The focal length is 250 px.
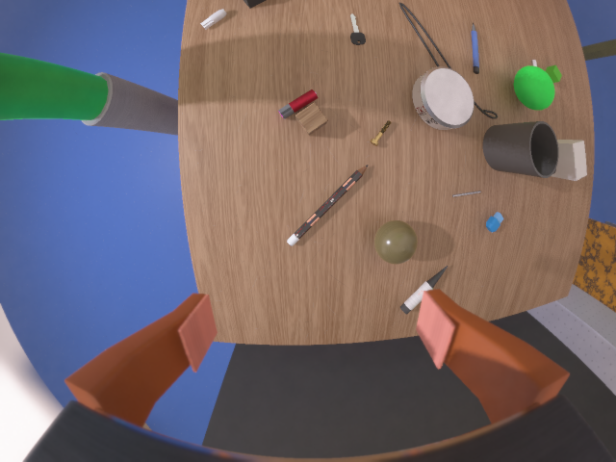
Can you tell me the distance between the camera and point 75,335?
1.341 metres

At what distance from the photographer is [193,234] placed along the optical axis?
0.332 metres

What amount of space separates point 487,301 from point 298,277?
359 millimetres

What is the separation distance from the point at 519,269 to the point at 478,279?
111 mm

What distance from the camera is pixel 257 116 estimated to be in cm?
28.9

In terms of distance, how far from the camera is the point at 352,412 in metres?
0.363

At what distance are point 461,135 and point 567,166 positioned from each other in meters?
0.237

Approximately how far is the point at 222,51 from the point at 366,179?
0.867ft

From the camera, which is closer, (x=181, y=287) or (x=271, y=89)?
(x=271, y=89)

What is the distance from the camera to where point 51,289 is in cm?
121.8

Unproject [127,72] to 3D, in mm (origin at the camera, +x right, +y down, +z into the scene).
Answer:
(-926, -812, 852)

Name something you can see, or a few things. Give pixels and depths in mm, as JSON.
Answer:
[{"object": "bolt", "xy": [380, 134], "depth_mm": 288}, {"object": "battery", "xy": [297, 104], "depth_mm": 273}, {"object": "ball", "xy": [396, 242], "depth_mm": 280}, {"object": "block", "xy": [311, 118], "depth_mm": 266}, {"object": "marker", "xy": [419, 292], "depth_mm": 346}, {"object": "pencil", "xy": [326, 206], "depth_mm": 312}]

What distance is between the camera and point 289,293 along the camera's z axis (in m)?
0.357

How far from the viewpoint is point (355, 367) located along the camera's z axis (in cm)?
47.8

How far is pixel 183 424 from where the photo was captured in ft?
5.252

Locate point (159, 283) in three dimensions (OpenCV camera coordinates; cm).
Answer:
(-81.0, 28.6, 116.8)

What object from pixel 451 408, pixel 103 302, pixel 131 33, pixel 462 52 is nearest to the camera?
pixel 462 52

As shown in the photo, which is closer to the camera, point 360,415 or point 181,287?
point 360,415
